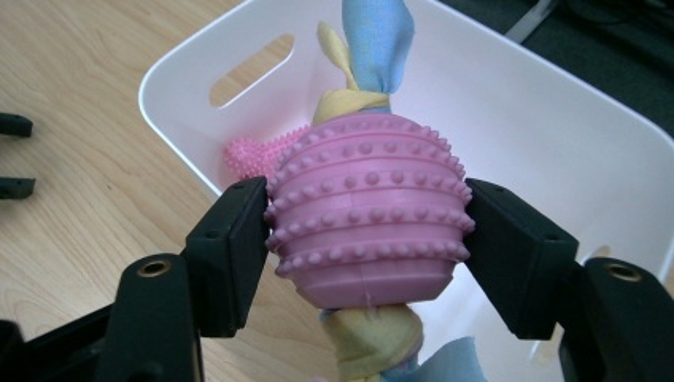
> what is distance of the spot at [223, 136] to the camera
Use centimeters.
26.9 centimeters
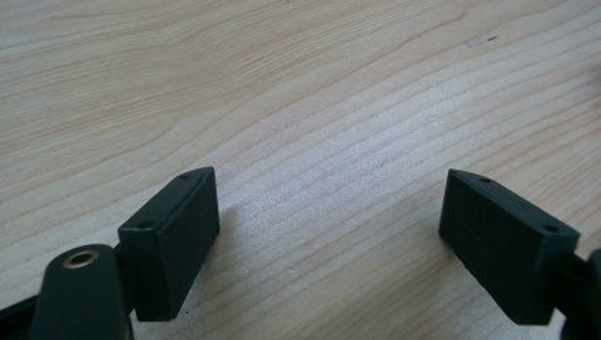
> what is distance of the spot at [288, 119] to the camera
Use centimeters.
12.8 centimeters
